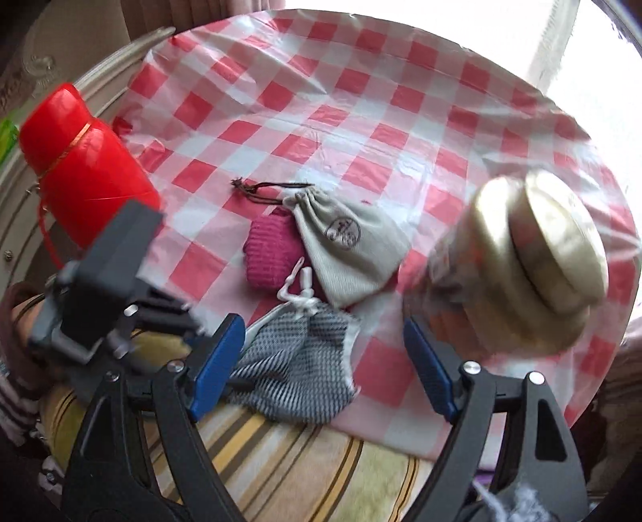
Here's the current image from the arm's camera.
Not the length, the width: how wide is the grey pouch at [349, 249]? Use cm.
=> 9.2 centimetres.
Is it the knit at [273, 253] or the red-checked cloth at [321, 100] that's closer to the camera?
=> The knit.
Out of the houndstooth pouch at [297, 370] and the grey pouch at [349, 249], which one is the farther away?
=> The grey pouch.
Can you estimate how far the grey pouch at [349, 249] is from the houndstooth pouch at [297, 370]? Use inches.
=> 4.6 inches.
